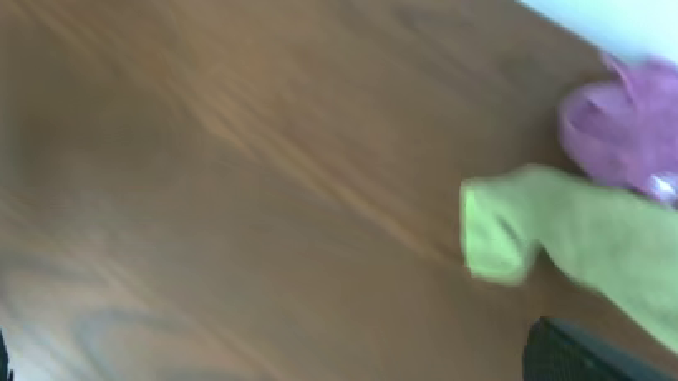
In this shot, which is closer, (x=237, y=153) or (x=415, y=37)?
(x=237, y=153)

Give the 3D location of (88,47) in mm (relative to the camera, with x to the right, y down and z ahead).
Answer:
(-263, -151, 527)

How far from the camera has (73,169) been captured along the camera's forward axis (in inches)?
19.48

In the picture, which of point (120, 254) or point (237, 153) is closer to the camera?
point (120, 254)

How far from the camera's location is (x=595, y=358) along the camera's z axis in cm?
8.4

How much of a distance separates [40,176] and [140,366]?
20.5 centimetres

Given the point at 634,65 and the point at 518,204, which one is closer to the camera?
the point at 518,204

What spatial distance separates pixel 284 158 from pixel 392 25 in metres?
0.211

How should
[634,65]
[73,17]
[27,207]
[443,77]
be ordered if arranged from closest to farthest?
[27,207] < [73,17] < [443,77] < [634,65]

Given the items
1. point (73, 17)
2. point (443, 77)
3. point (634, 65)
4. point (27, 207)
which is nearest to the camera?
point (27, 207)

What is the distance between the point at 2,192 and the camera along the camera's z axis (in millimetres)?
471

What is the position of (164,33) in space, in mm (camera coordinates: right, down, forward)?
(-188, -169, 554)

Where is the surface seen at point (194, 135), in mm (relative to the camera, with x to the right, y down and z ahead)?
(-149, -57, 537)

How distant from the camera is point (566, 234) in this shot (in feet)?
1.878

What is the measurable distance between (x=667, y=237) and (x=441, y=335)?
0.874ft

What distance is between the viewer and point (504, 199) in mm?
568

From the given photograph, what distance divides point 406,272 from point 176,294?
23.1cm

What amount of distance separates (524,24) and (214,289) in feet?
1.595

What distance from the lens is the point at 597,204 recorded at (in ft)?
1.962

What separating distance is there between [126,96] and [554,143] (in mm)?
478

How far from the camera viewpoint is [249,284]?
51.9 centimetres

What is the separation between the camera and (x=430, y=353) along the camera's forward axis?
1.812 ft

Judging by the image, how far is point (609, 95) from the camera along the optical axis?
0.632 meters
